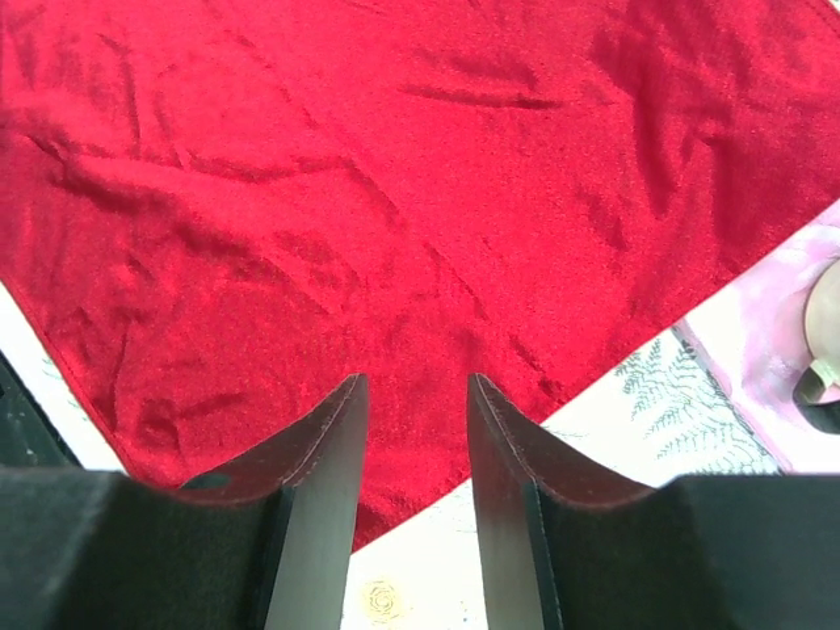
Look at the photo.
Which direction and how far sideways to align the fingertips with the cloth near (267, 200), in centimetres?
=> left: 9.3
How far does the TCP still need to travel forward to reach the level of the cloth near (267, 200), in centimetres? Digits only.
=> 17.7
